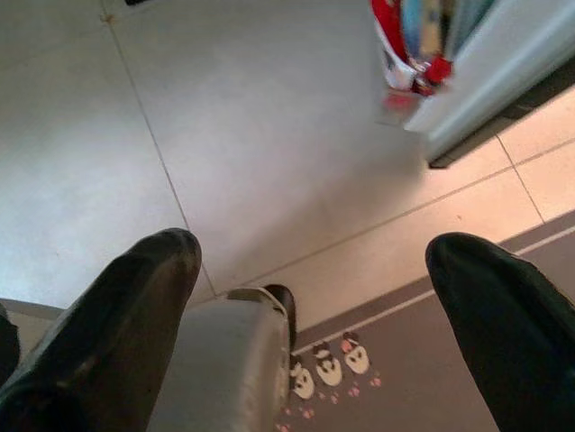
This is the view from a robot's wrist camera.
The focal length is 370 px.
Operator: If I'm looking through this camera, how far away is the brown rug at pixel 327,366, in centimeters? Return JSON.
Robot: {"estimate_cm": 62.5}
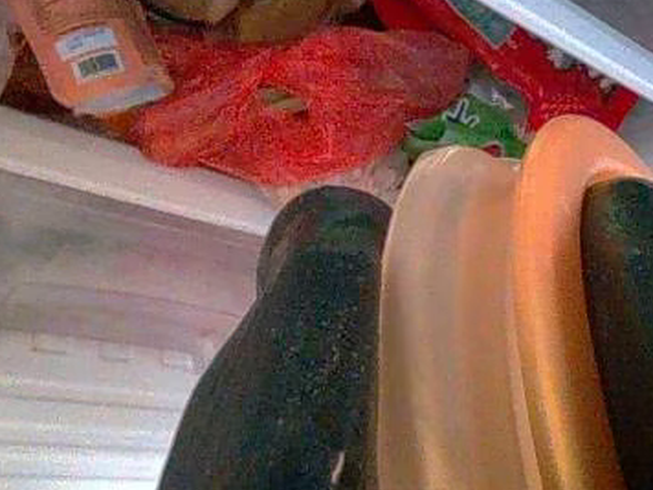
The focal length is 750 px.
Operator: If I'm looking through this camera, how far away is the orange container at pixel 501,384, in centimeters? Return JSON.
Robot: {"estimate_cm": 7.2}
